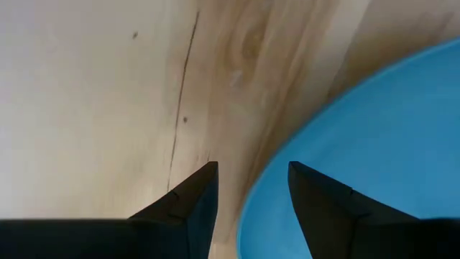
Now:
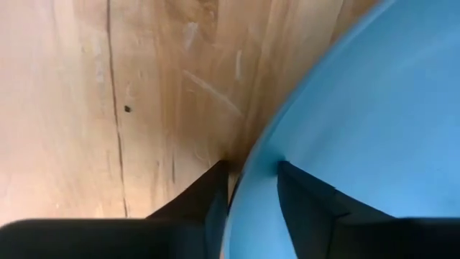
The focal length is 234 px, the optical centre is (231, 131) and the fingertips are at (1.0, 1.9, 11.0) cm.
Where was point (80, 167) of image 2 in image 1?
[145, 155]
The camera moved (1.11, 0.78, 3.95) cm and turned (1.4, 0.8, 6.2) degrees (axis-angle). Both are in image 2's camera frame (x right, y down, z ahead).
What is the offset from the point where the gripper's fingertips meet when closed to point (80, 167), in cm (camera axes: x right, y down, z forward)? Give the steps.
In image 1: (145, 155)
Lens distortion: small
With the camera's turn undone = (145, 155) rotated by (-1.4, -0.8, -6.2) degrees = (144, 170)
Parallax in x = 144 - 80 = 64 px
Pixels from centre = 144 - 231 = -87 px
Depth = (focal length · move right - pixels from centre · move ahead) / parallax = (234 · 1.11 - (-87) · 3.95) / 64 = (259.74 - (-343.65)) / 64 = 603.39 / 64 = 9.4 cm
Right of the camera = (x - centre x) · depth / focal length = (80 - 231) · 9.4 / 234 = -6.1 cm
Down from the camera = (y - centre y) · depth / focal length = (167 - 131) · 9.4 / 234 = 1.4 cm
From the fingertips = (right, down, depth) - fingertips = (-6.1, 1.4, 9.4) - (1.0, 1.9, 11.0) = (-7.1, -0.5, -1.6) cm
Between the fingers? no
